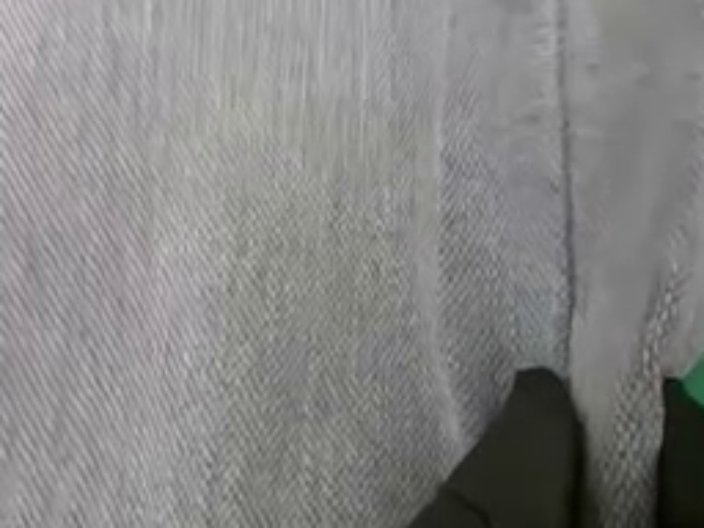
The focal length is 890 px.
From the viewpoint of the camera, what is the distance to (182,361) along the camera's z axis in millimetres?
127

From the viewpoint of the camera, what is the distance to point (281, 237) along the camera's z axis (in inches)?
5.14

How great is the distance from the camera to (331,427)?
12.5cm

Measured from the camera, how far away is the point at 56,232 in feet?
0.431

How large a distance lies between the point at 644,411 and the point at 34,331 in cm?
8.4

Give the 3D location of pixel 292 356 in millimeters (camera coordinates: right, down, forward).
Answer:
(-8, 13, 127)

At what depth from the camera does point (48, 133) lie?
0.134 meters

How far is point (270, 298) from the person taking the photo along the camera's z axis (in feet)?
0.423

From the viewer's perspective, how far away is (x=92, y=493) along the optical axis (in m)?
0.125

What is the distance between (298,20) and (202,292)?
4.3 centimetres

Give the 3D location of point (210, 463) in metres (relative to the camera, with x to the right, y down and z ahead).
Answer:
(-0.019, 0.027, 0.125)

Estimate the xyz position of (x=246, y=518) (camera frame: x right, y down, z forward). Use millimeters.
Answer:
(-14, 34, 123)

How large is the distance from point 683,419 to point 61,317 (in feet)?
0.278

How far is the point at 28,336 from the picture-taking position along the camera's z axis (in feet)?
0.423

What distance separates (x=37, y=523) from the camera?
124 millimetres

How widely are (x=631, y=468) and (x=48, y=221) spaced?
88mm

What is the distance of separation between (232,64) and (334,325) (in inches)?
1.64
